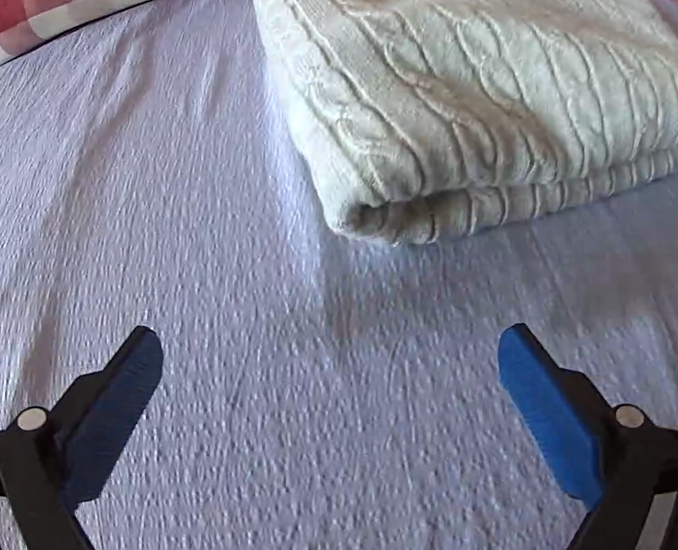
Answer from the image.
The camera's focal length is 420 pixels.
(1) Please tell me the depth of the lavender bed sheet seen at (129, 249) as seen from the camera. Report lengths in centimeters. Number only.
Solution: 14.7
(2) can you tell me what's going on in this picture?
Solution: a gripper with two open fingers is hovering over a crinkled lavender cloth, with nothing held between them. a folded cream knit item lies toward the top right, and a bit of red and white checked fabric shows in the top left corner.
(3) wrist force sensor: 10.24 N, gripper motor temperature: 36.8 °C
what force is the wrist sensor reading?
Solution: the wrist force sensor reads 10.24 N.
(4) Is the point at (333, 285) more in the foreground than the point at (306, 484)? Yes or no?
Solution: no
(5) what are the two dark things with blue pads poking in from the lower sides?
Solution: they're the fingers of the gripper.
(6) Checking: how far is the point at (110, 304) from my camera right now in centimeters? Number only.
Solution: 13.7
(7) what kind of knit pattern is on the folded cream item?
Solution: a cable knit pattern
